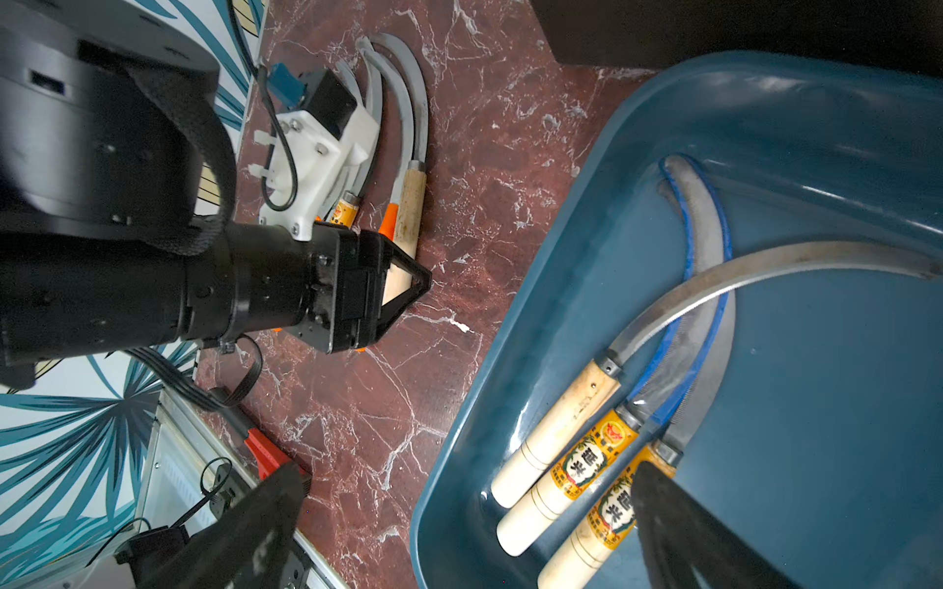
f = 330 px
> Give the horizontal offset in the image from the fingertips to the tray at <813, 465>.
19.8 cm right
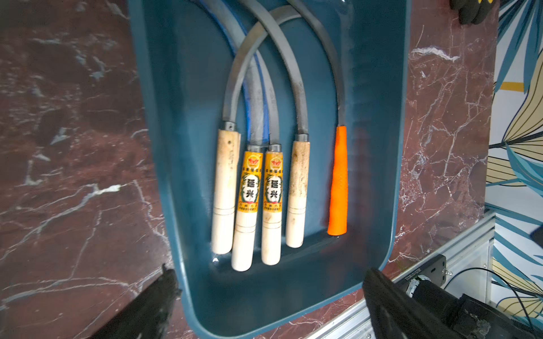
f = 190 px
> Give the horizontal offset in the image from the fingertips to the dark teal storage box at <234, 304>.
3.9 cm left
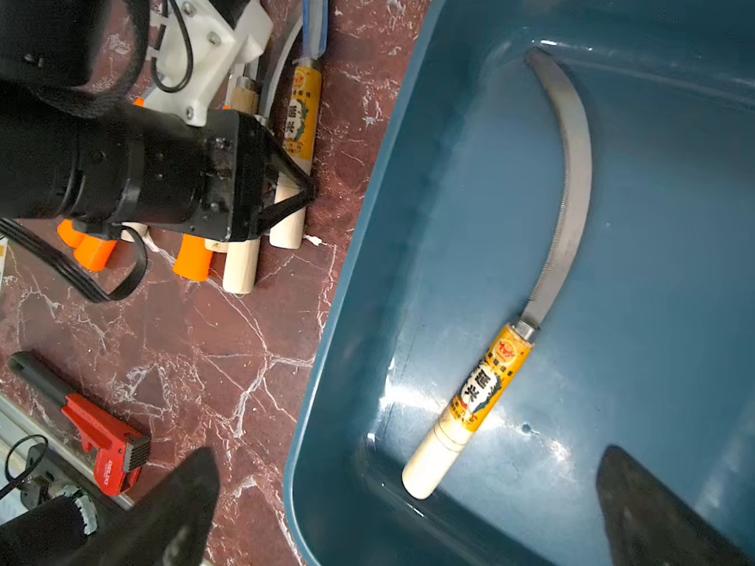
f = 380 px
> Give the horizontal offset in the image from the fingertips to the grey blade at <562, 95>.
9.4 cm right
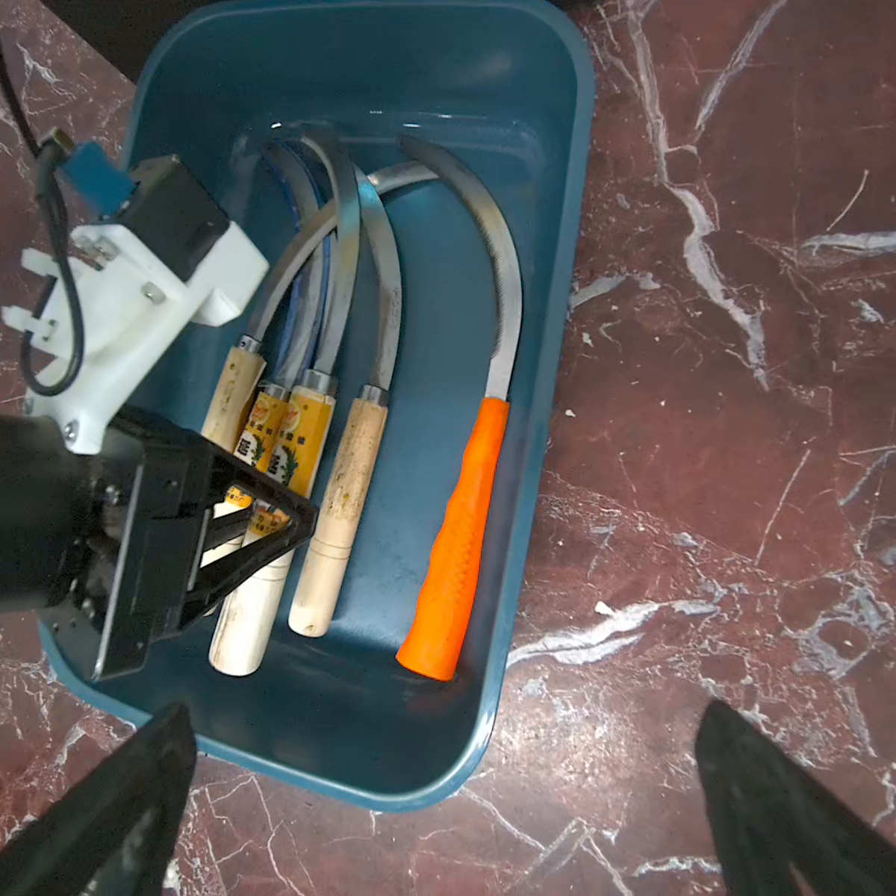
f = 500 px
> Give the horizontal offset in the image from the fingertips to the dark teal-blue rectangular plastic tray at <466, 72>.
1.1 cm right
